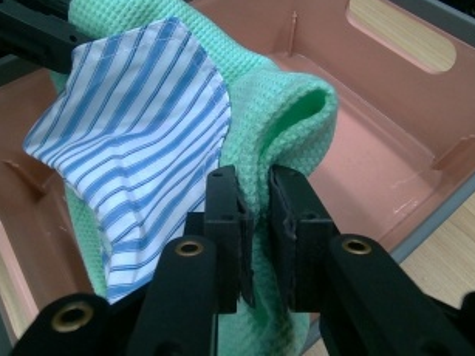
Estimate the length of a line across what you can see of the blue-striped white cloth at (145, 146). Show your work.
Real size ≈ 6.7 cm
Edge pixels: (73, 187), (228, 100)
Apparent size = sqrt((228 - 73)^2 + (187 - 100)^2) = 178 px
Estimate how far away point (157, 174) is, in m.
0.129
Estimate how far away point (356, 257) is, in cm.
6.5
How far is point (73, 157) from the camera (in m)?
0.135
